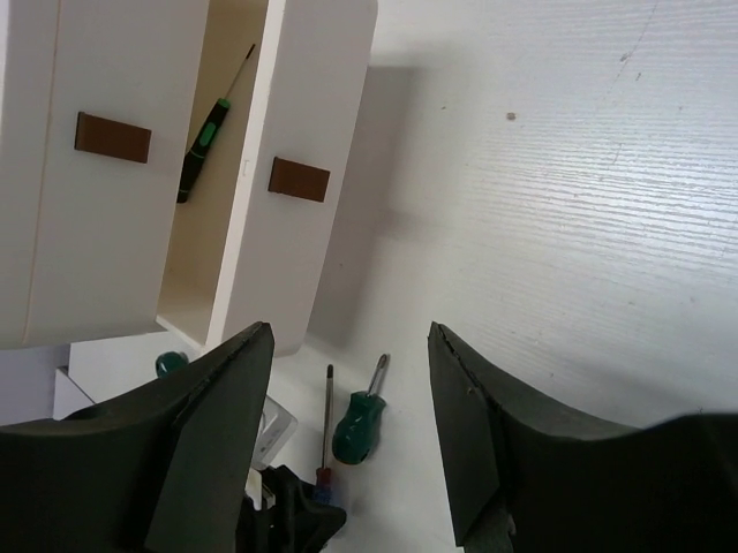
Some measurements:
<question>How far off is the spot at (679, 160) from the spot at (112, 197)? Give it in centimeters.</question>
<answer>33.0 centimeters.</answer>
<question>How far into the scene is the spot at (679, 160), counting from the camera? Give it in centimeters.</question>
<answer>25.6 centimeters.</answer>
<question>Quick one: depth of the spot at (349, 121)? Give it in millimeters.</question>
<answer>298 millimeters.</answer>
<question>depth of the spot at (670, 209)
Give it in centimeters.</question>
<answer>25.9 centimeters.</answer>
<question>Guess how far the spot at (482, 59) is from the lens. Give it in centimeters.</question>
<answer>32.6 centimeters.</answer>
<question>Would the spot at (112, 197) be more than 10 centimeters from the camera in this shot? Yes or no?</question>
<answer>Yes.</answer>
